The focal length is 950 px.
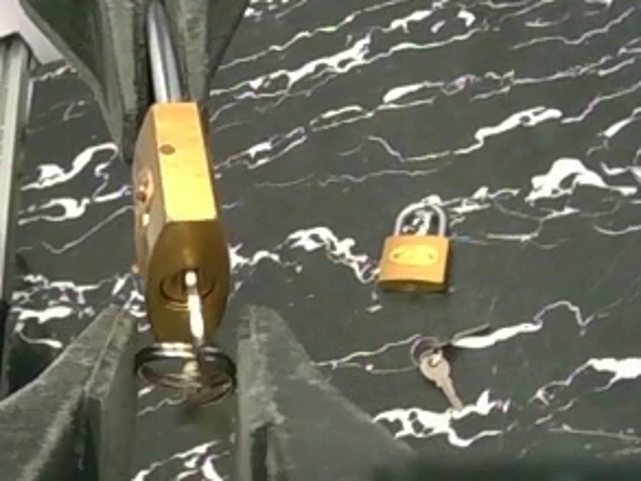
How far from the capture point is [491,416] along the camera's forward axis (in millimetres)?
484

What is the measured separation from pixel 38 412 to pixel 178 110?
67 mm

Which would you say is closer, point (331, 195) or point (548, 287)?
point (548, 287)

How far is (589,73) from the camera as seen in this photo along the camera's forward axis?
1.979 ft

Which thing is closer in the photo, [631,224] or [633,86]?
[631,224]

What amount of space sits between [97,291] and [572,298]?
0.290 metres

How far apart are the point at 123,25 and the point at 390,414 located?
0.361 meters

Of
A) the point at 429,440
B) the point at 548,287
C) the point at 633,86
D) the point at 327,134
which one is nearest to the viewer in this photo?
the point at 429,440

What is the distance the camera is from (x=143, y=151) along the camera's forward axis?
0.489 ft

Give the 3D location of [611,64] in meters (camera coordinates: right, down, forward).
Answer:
(0.179, -0.110, 0.603)

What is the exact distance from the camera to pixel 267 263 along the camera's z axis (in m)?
0.579

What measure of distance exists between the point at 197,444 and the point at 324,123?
0.776ft

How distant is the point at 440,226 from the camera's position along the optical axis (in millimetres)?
560

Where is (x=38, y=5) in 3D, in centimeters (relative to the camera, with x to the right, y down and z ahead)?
(-6.5, -5.4, 21.2)

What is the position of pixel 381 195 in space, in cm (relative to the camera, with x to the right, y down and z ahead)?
(3.6, -2.8, 58.7)

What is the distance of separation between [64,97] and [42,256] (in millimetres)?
163

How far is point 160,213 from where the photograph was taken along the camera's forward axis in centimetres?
13.4

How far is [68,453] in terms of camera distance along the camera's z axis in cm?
9.5

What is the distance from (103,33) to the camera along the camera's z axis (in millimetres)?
175

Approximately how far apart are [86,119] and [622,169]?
387mm

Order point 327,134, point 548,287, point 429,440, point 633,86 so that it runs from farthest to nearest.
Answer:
1. point 327,134
2. point 633,86
3. point 548,287
4. point 429,440

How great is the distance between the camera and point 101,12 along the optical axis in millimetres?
175

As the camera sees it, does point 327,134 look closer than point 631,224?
No
